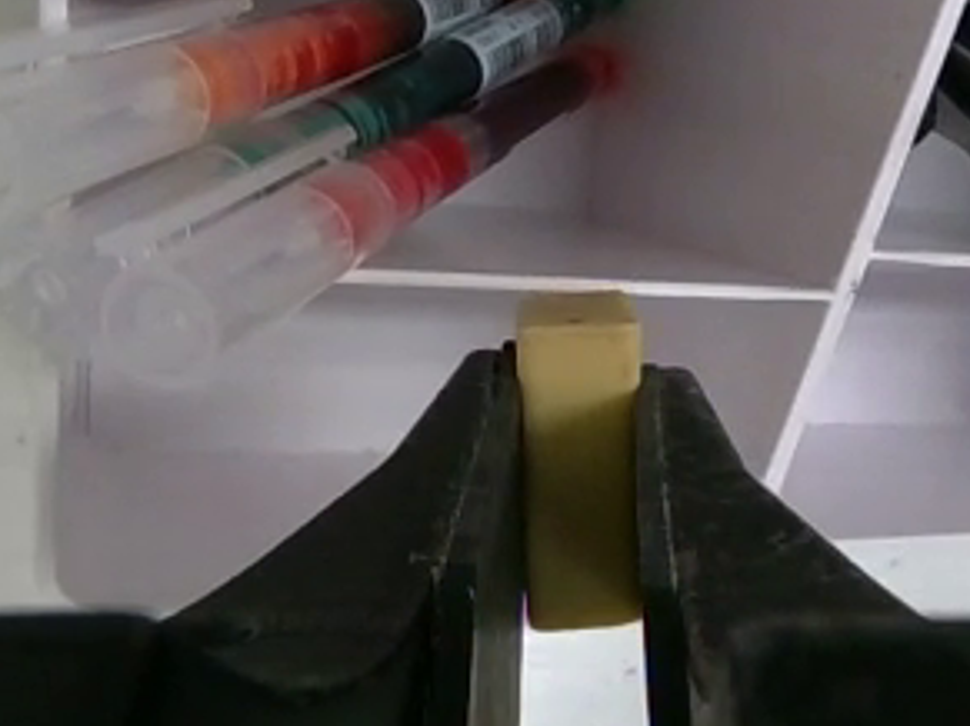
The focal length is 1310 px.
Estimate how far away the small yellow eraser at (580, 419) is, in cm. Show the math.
Actual size ~ 3.4 cm
Edge pixels: (580, 294), (580, 627)
Size in pixels = 627 - 294 = 333 px
Distance = focal length * actual size / size in pixels = 1310 * 3.4 / 333 = 13.4 cm
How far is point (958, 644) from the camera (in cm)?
3.3
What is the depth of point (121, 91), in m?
0.121
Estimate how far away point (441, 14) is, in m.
0.186
